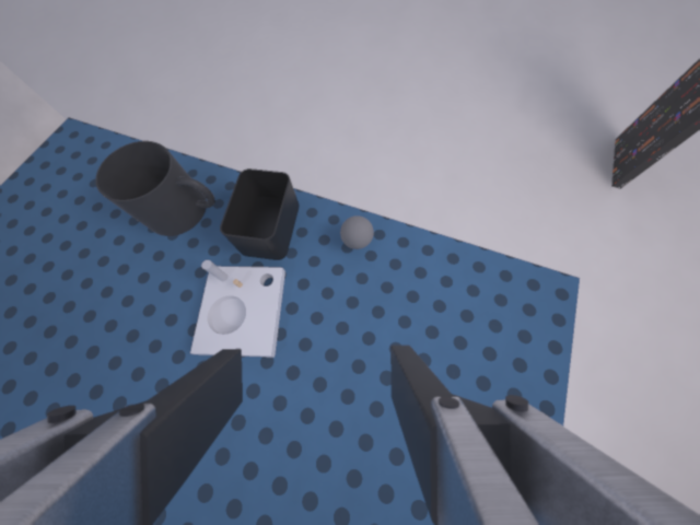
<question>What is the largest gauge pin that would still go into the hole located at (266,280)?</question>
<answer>0.017 m</answer>
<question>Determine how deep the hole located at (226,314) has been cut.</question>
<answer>0.012 m</answer>
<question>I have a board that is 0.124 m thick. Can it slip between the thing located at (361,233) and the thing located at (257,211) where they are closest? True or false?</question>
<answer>false</answer>
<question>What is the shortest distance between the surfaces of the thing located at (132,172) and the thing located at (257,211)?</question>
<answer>0.034 m</answer>
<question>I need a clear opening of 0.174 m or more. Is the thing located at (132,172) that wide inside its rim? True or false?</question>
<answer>false</answer>
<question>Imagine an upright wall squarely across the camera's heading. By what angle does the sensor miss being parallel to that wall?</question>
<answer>68 degrees</answer>
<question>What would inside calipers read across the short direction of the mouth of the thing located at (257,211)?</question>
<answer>0.064 m</answer>
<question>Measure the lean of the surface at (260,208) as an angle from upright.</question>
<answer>90 degrees</answer>
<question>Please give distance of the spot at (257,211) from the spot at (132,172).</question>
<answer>0.167 m</answer>
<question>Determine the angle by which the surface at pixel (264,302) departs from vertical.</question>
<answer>90 degrees</answer>
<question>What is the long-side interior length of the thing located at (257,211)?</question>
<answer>0.094 m</answer>
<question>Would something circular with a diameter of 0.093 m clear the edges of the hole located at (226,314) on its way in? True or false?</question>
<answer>false</answer>
